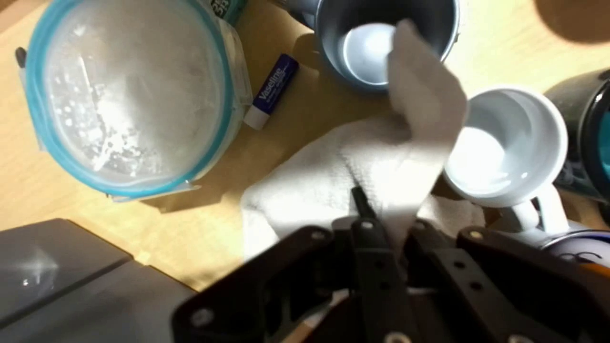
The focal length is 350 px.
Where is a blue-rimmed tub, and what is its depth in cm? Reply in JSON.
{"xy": [133, 95], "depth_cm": 26.5}
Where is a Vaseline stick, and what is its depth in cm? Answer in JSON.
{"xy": [272, 90], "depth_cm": 30.5}
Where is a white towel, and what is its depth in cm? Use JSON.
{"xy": [381, 157], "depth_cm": 14.9}
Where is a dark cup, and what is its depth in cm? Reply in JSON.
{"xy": [575, 121], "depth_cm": 22.2}
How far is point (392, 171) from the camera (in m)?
0.14
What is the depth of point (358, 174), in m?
0.15
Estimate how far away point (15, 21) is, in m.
0.35
